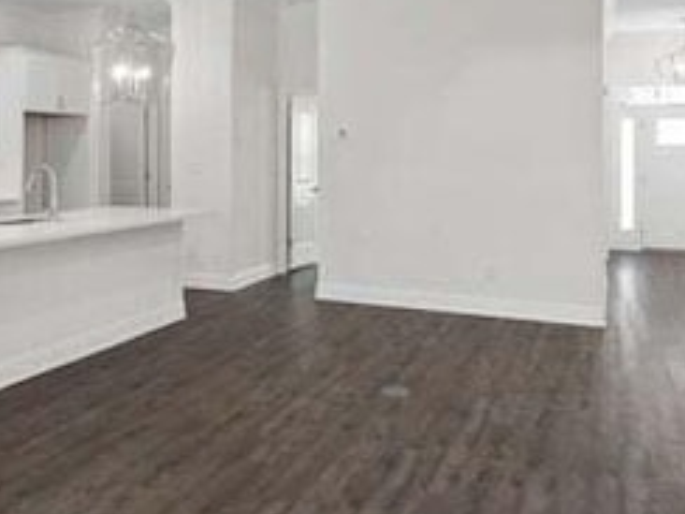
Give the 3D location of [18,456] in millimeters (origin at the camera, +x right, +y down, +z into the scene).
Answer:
(-1553, 924, 3597)

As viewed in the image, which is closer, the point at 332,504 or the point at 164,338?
the point at 332,504

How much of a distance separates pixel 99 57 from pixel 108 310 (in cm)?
412

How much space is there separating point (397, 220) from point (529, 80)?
1.72 meters

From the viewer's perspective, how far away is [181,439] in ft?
12.8

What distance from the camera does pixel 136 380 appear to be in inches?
189

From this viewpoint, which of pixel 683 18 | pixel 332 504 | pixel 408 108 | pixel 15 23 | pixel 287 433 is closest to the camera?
pixel 332 504

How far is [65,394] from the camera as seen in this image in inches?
177

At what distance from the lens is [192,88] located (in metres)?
7.80

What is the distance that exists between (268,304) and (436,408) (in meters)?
2.93

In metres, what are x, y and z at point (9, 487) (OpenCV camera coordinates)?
(-1.45, 0.97, 3.29)

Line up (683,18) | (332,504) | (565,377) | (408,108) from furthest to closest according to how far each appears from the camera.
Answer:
(683,18) > (408,108) > (565,377) > (332,504)

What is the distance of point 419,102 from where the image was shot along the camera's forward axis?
6970 millimetres

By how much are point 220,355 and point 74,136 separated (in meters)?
4.53

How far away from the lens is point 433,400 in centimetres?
463

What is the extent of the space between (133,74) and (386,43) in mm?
2492

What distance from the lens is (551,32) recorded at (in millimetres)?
6508

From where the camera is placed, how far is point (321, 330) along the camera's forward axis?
6208 millimetres

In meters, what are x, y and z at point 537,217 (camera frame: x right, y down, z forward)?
(1.63, -0.38, 6.71)

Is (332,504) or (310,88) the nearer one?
(332,504)

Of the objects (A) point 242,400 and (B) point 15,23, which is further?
(B) point 15,23

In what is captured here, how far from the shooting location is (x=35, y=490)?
3.28m

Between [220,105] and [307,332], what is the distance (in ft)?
9.44
